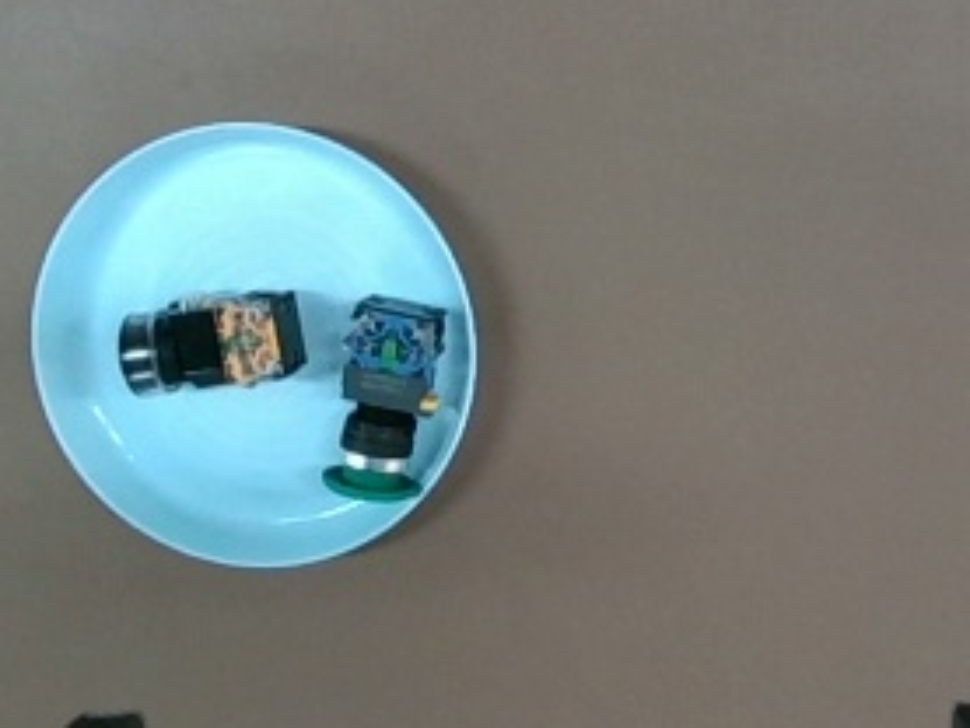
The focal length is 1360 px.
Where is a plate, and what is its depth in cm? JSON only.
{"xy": [148, 460], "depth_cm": 58.3}
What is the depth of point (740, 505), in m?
0.569
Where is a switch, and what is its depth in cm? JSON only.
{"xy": [208, 344], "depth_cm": 54.7}
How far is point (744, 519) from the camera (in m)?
0.570
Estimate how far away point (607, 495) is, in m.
0.573
